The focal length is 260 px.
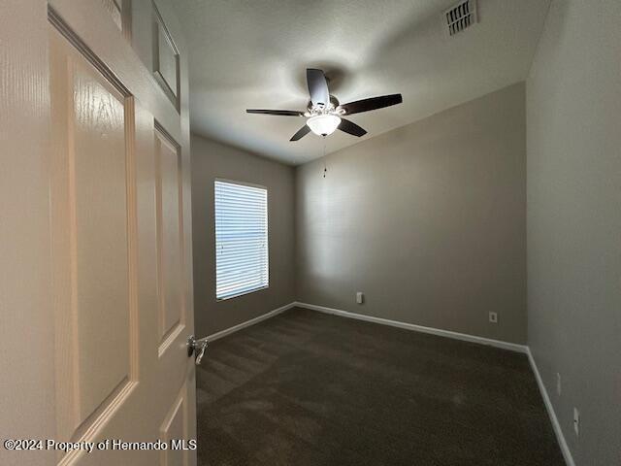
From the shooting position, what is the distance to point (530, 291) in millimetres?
2619

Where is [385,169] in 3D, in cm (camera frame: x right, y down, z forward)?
(106, -89, 366)

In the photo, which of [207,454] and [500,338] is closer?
[207,454]

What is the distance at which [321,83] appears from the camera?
1.86 m

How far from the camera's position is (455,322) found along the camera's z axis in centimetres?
318

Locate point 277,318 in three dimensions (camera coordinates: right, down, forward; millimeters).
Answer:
(-499, 1318, 3998)

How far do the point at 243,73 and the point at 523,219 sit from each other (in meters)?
3.11

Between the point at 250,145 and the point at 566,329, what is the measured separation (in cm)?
350

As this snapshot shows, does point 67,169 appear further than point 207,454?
No

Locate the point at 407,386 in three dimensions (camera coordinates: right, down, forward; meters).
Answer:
(0.83, 1.33, 2.25)

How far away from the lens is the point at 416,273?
3.45 meters

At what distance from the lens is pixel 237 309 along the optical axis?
355cm

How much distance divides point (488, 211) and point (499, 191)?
23 cm

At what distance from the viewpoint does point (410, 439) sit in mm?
1692

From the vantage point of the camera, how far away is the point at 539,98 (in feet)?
7.15

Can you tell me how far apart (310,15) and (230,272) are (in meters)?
2.87

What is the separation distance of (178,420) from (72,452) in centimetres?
57

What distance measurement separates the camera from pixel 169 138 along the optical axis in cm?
88

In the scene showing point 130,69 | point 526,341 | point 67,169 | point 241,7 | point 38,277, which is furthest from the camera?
point 526,341

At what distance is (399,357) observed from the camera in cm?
275

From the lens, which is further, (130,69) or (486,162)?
(486,162)

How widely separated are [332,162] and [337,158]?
0.34 ft

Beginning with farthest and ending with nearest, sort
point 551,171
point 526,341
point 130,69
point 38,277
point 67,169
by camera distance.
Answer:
point 526,341 → point 551,171 → point 130,69 → point 67,169 → point 38,277
